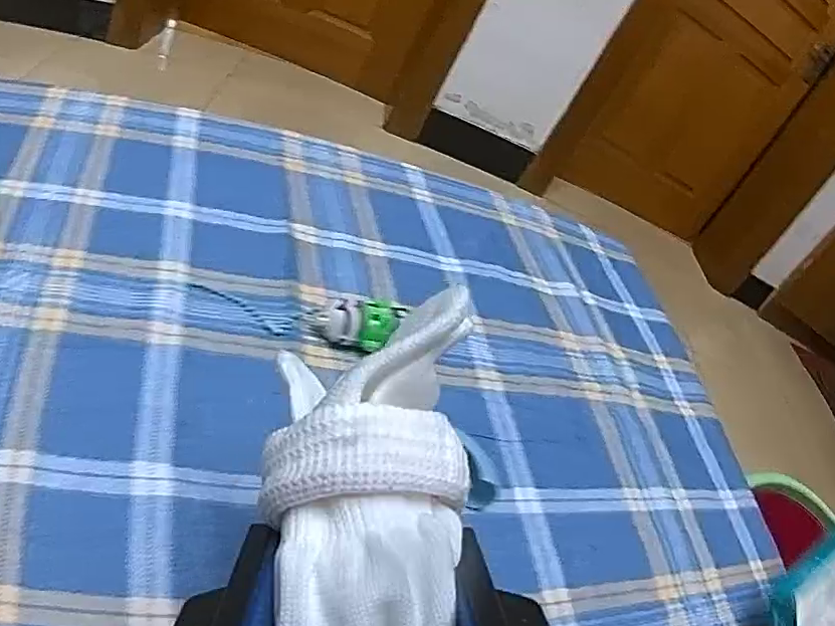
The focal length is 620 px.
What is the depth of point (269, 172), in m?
0.338
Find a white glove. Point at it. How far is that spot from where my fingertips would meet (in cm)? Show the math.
Where the fingertips would meet: pixel (368, 546), depth ≈ 13.1 cm
White glove: pixel (363, 489), depth ≈ 10.4 cm
Forward = object depth - fingertip depth = 10.4 - 13.1 = -2.7 cm
Right of the fingertips ≈ -0.1 cm
Down from the fingertips ≈ -1.7 cm
Straight-line distance = √(forward² + right² + down²) = √((-2.7)² + (-0.1)² + (-1.7)²) = 3.2 cm
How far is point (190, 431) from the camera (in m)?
0.213
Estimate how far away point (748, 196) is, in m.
1.953
